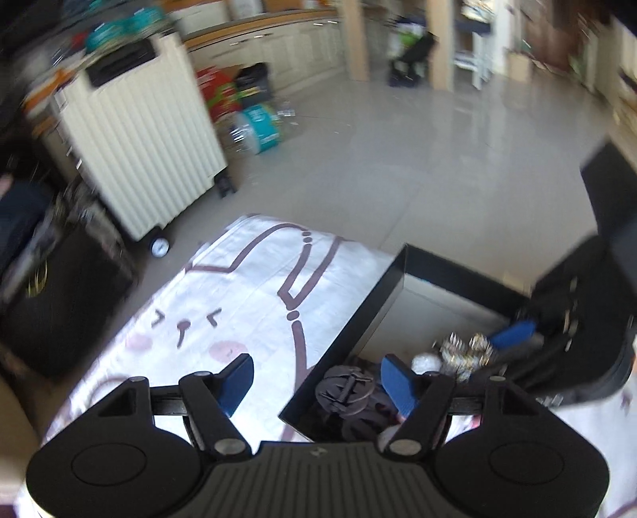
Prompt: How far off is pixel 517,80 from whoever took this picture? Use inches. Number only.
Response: 59.6

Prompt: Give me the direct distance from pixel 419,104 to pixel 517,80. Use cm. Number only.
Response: 146.8

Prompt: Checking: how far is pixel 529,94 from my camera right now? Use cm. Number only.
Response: 128.6

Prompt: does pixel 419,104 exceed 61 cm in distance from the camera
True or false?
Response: True

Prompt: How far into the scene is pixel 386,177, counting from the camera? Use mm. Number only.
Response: 763

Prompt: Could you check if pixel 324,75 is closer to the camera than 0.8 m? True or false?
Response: False

